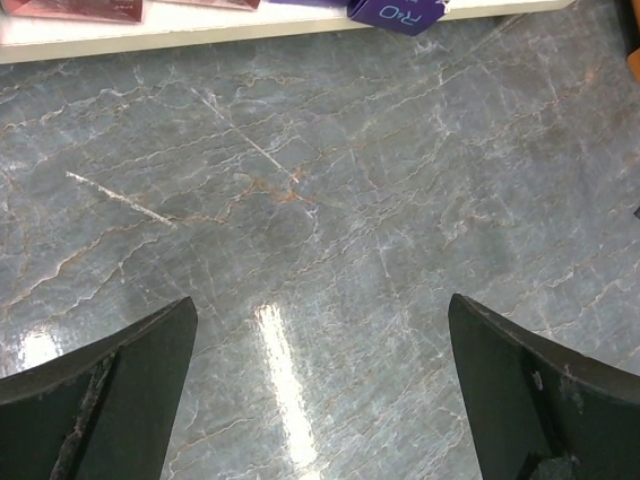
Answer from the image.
I'd like the distance from the camera to the point at 120,321.
[A] 0.26 m [B] 0.15 m

A

Tell me the distance between the camera and the point at 561,128.
[A] 0.29 m [B] 0.20 m [C] 0.43 m

C

which is nearer, the point at 569,202 or the point at 26,479
[A] the point at 569,202 [B] the point at 26,479

B

How far away does the point at 459,221 sit from the point where this was shot?
[A] 2.79 m [B] 0.37 m [C] 1.42 m [D] 0.72 m

B

How far into the scene is the point at 28,443, counting from the camera?
[A] 0.07 m [B] 0.04 m

A

Judging from the image, how far is the point at 120,321 from the point at 459,221?
[A] 0.14 m [B] 0.26 m

B

From where this photo was taken, how far away is the point at 501,380?
[A] 0.16 m [B] 0.10 m [C] 0.41 m [D] 0.26 m

B

Give an estimate of the distance between the point at 561,128 and the point at 569,202.
[A] 0.04 m [B] 0.07 m [C] 0.13 m

B

